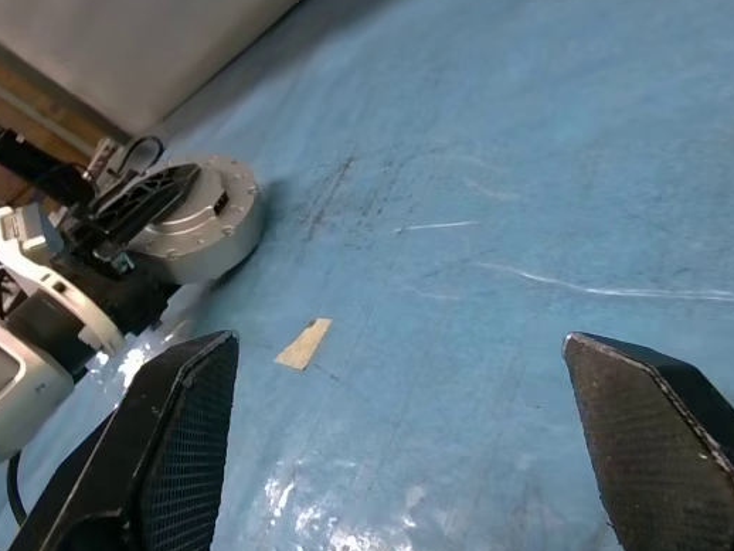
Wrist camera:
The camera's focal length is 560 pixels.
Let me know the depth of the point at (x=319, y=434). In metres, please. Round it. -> 0.20
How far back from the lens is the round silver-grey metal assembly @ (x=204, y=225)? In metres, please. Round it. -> 0.32
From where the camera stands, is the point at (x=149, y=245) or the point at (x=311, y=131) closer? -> point at (x=149, y=245)
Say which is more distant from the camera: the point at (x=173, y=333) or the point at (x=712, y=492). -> point at (x=173, y=333)
